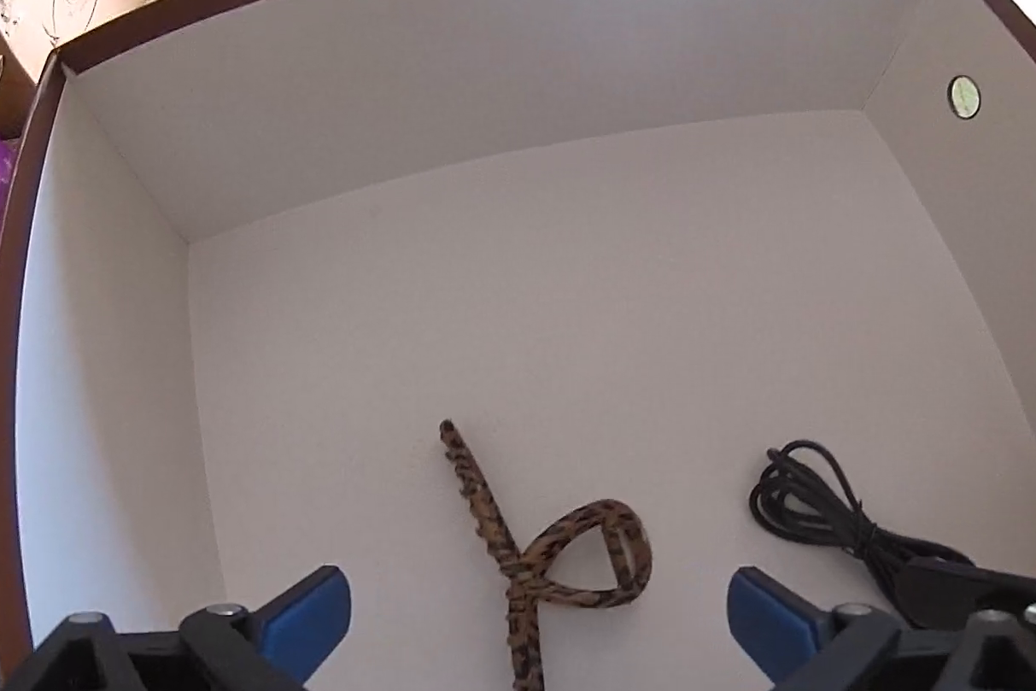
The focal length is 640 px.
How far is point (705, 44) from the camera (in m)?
0.218
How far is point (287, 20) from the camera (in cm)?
15.5
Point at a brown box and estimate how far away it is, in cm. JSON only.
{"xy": [18, 237], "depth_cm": 11.4}
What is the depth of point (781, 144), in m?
0.267
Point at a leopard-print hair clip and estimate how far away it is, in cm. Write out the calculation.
Location: (543, 551)
Edge pixels: (507, 580), (649, 542)
Apparent size = sqrt((649 - 507)**2 + (580 - 542)**2) = 147 px
Physical size ~ 4.6 cm
Distance from the camera = focal length * physical size / apparent size = 640 * 4.6 / 147 = 20.0 cm
